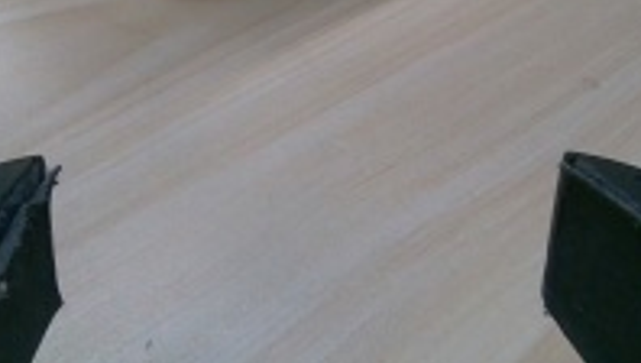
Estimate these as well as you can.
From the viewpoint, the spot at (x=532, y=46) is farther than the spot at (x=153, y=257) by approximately 0.09 metres.
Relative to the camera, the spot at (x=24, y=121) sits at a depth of 0.18 metres.
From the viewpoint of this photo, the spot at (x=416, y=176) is 0.20 metres away.
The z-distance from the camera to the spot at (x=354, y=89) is 0.22 metres.
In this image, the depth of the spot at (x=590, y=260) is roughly 0.09 metres.
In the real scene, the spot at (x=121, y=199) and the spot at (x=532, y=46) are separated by 0.16 metres, point to point.
